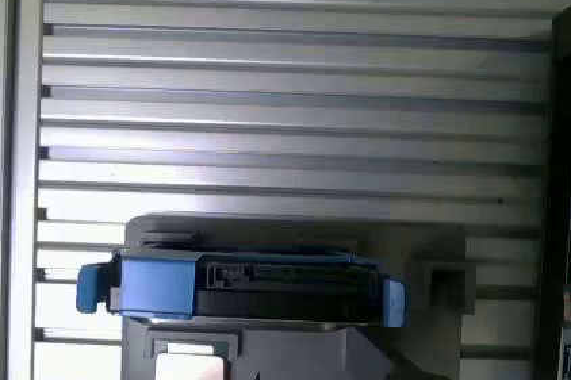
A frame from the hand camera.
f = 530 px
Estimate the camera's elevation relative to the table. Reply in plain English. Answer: The lens's height over the table is 13.5 inches.
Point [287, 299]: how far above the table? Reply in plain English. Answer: Relative to the table, the height of point [287, 299] is 6.0 inches.
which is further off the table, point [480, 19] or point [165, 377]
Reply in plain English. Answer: The one that's higher is point [165, 377].
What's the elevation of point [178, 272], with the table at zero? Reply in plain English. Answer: Point [178, 272] is 6.3 inches above the table.
